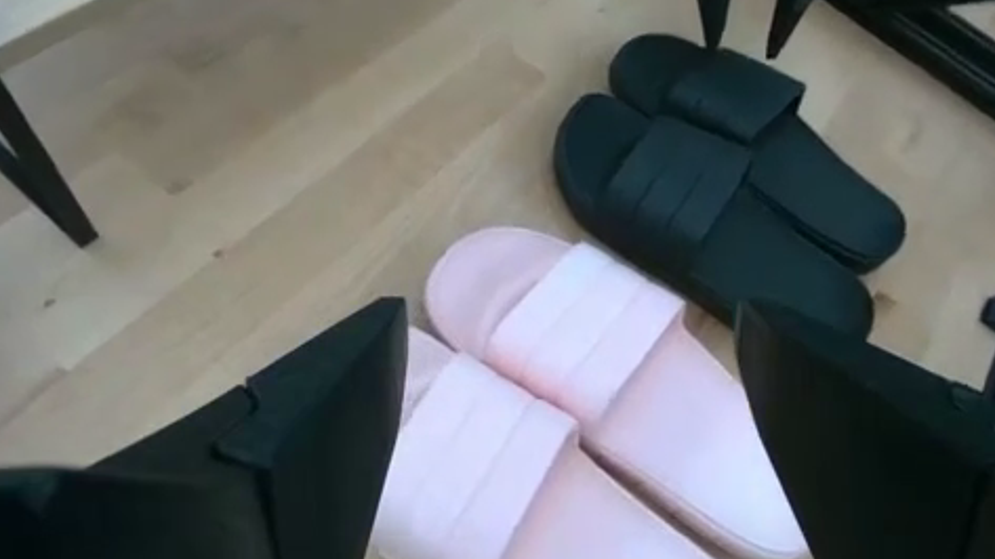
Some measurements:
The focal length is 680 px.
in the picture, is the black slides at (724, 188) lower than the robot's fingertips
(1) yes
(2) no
2
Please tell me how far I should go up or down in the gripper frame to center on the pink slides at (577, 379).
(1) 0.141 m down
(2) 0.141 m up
1
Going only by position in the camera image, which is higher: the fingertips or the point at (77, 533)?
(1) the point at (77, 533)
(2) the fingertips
2
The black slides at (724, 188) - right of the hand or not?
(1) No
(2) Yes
2
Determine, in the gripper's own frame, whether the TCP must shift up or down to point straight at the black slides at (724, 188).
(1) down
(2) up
1
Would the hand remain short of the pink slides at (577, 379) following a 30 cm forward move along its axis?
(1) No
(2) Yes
1
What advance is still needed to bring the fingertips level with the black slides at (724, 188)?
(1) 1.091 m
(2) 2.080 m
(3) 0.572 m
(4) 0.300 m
4
